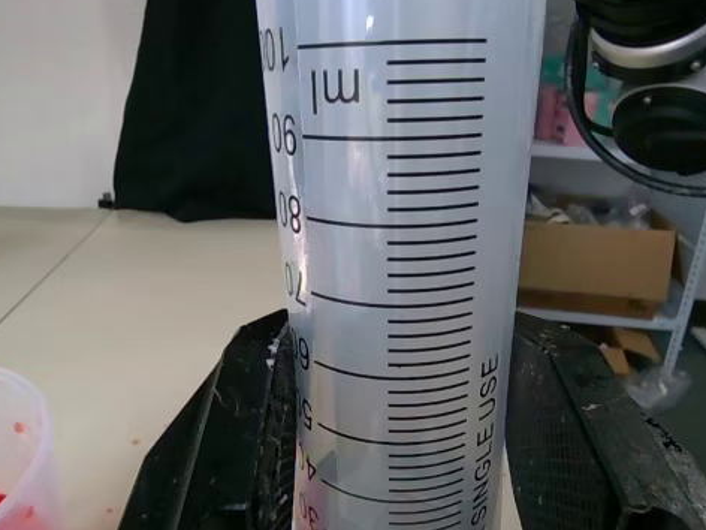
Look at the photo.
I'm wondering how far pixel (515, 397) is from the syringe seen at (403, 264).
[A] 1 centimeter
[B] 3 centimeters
B

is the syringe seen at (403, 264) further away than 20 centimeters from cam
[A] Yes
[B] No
B

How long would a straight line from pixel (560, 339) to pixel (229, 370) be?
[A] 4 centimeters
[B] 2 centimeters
A

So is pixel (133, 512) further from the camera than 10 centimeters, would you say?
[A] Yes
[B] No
B

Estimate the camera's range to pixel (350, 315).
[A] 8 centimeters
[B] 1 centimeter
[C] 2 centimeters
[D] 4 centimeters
A

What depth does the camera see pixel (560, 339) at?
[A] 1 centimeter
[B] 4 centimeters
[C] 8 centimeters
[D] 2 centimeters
C

